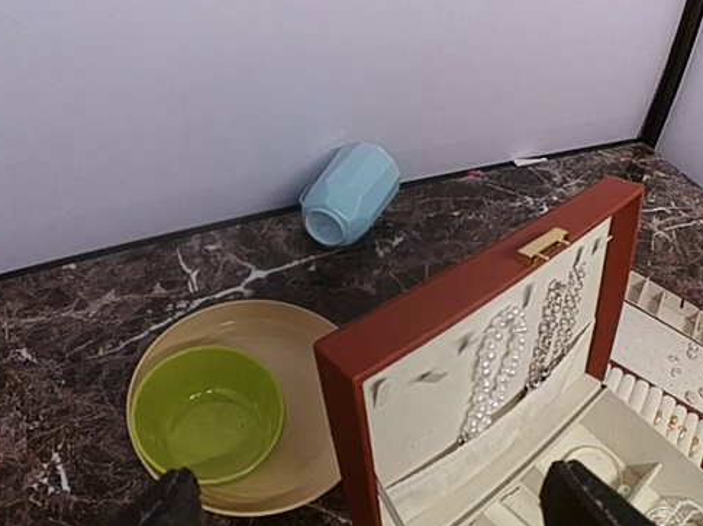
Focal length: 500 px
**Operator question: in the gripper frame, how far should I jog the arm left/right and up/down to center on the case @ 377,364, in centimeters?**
0.2 right; 2.7 down

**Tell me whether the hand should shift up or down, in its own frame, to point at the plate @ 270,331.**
down

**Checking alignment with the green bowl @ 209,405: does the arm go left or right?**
left

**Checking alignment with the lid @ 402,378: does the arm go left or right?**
right

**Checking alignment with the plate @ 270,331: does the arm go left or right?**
left

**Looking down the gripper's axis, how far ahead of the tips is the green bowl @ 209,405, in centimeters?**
21.5

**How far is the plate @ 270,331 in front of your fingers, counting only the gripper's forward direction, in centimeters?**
29.8

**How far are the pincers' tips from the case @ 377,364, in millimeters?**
82

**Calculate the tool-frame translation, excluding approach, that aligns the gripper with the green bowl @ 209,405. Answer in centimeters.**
12.5 left; 18.6 down

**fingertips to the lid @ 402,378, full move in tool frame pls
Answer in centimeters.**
1.4 right; 5.8 down; 10.5 forward

